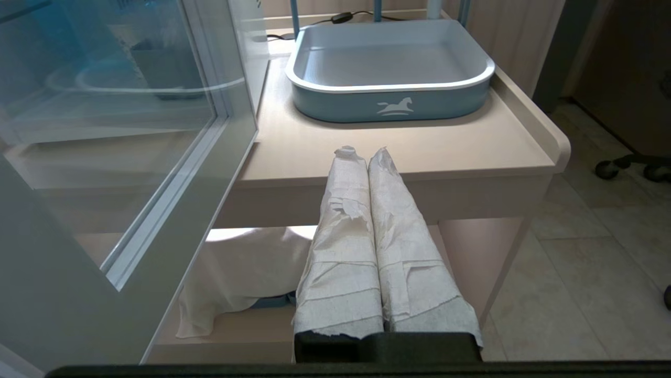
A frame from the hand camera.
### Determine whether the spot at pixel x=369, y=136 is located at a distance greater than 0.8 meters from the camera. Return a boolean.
False

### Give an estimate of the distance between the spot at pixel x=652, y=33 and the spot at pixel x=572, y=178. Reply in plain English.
The straight-line distance between the spot at pixel x=652, y=33 and the spot at pixel x=572, y=178 is 0.82 meters.

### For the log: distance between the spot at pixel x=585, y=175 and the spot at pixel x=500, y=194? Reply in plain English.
The distance of the spot at pixel x=585, y=175 from the spot at pixel x=500, y=194 is about 1.66 meters.

